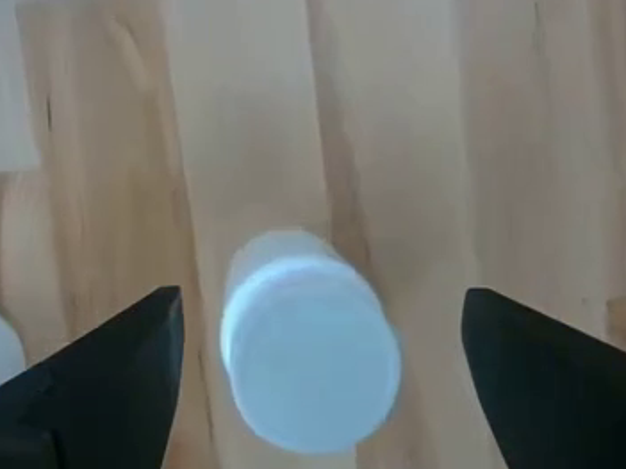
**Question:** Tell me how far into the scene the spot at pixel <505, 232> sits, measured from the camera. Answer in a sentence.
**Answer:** It's roughly 20.0 centimeters from the lens.

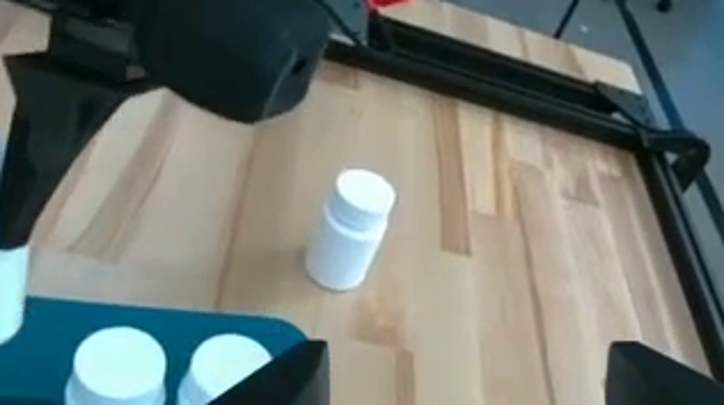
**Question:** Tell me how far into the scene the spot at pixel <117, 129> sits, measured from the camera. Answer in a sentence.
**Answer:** It's roughly 52.3 centimeters from the lens.

